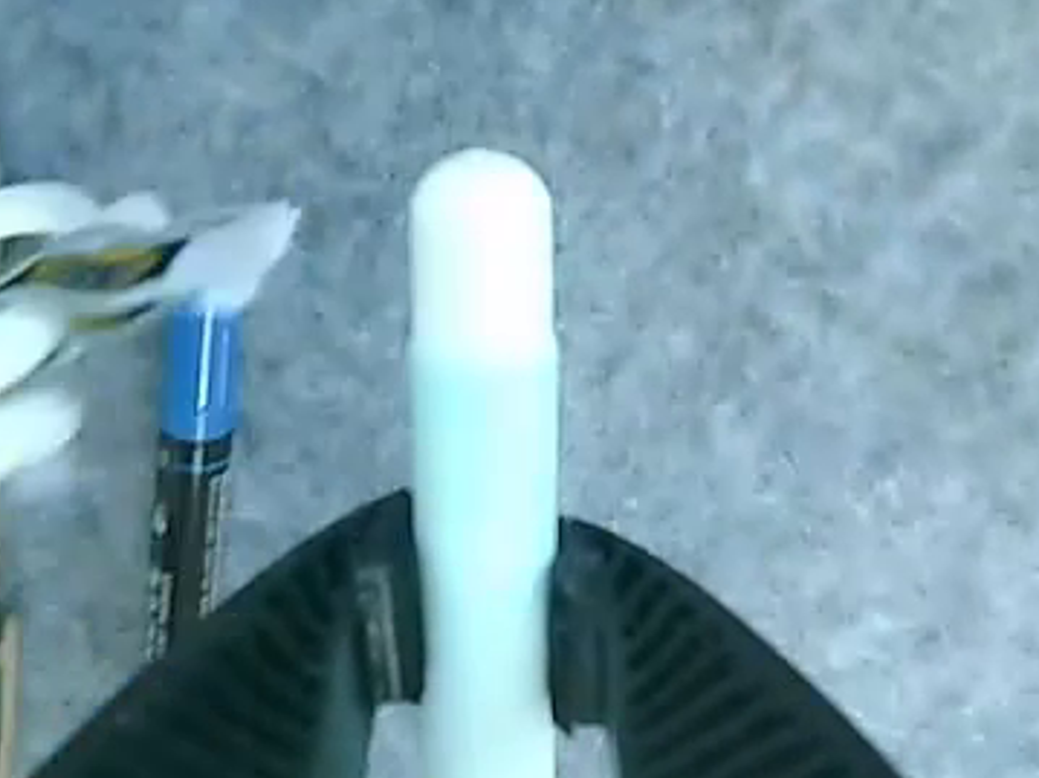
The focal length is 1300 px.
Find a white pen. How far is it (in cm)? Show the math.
Pixel: (478, 374)
Opposite edges: (418, 565), (551, 565)
Size in the image = 551 - 418 = 133 px
Actual size ≈ 1.3 cm
Distance from the camera = focal length × actual size / size in the image = 1300 × 1.3 / 133 = 12.7 cm
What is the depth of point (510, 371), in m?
0.117
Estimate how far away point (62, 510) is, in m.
0.202
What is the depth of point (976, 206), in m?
0.176
